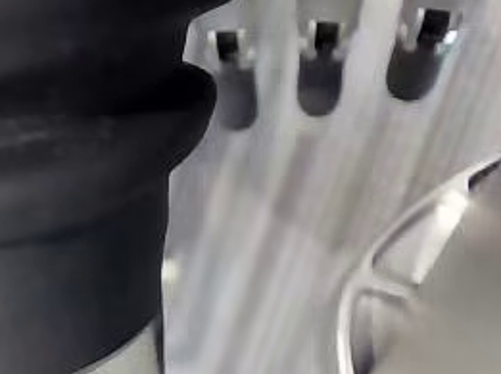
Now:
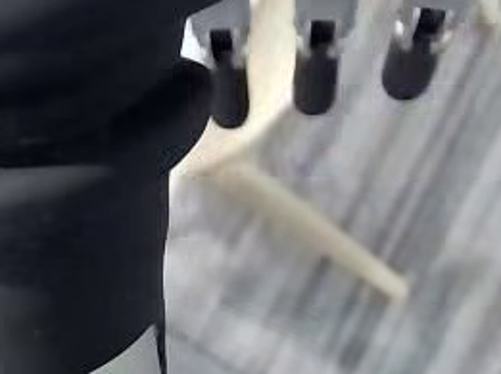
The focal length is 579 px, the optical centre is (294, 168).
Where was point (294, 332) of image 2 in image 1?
hidden
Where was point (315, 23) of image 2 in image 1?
on the gripper
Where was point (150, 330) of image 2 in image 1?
on the gripper
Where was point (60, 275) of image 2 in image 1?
on the gripper
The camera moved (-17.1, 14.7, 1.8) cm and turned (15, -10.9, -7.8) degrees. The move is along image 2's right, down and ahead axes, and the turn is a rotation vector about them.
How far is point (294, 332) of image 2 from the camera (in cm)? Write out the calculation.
Match in image 1: hidden, so can't triangulate
Depth ≈ 74.4 cm
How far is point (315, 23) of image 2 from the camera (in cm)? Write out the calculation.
Match in image 1: it moves with the camera, so can't triangulate
Depth ≈ 14.4 cm
